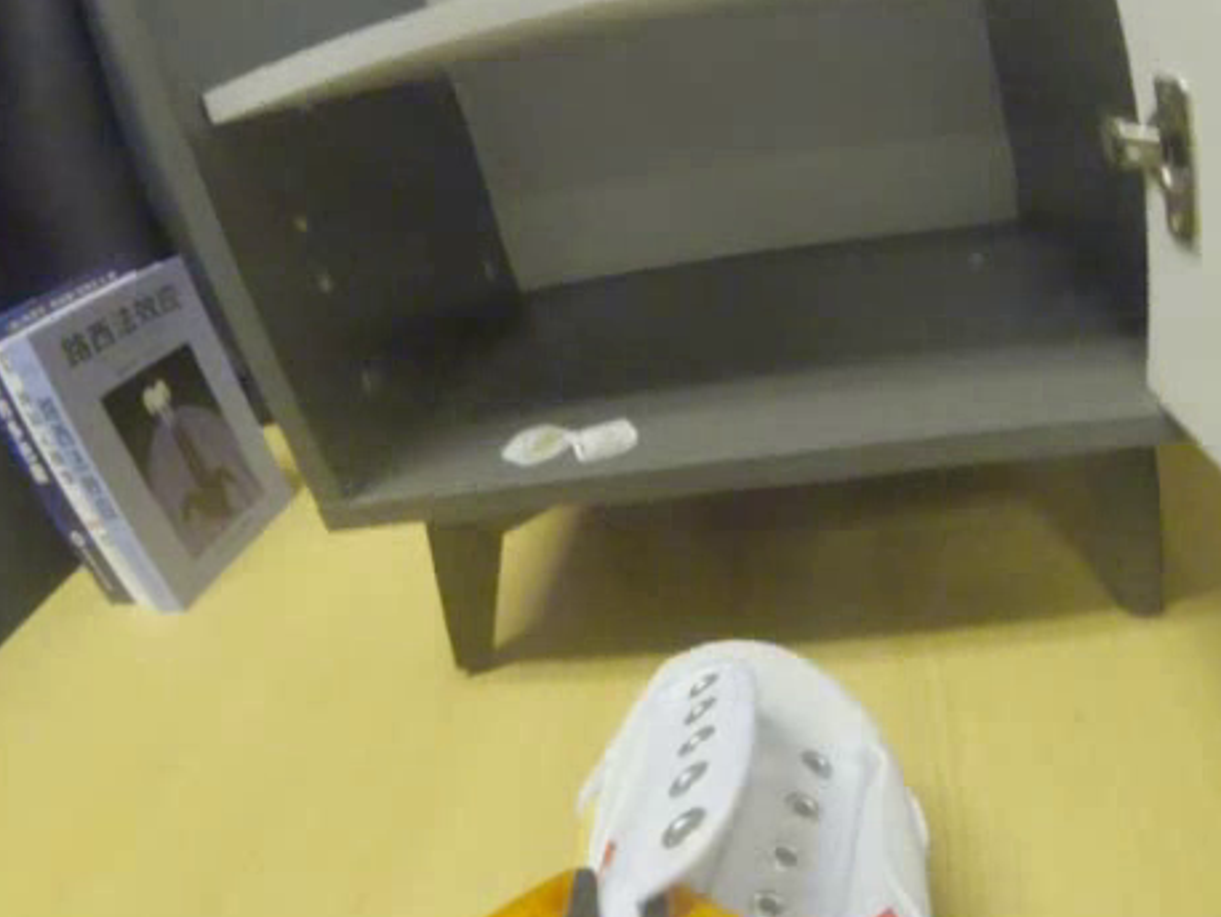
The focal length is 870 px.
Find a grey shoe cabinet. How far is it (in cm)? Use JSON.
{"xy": [739, 427], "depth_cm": 32.3}
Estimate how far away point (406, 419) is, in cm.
41.1
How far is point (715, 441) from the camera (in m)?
0.319
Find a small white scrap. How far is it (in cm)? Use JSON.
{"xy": [558, 441], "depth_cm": 35.4}
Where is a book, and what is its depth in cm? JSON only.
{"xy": [131, 427], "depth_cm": 54.1}
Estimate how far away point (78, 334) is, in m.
0.488
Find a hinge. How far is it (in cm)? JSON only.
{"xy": [1161, 155], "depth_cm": 21.3}
